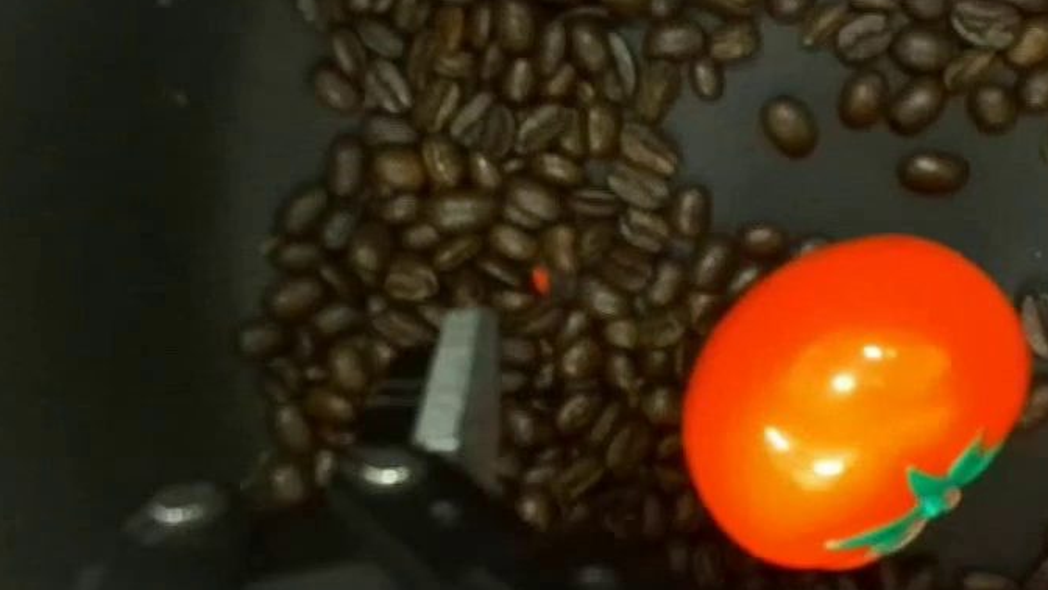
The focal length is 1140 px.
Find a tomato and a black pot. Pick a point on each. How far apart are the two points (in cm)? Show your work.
Tomato: at (839, 347), depth ≈ 17.5 cm
Black pot: at (14, 128), depth ≈ 16.8 cm
Gap in the image plane ≈ 12.7 cm
Depth gap = 17.5 − 16.8 = 0.7 cm
Straight-line distance = √(gap in the image plane² + depth gap²) = √(12.7² + 0.7²) = 12.7 cm
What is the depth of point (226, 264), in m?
0.227
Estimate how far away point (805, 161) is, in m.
0.219
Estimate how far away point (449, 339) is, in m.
0.146
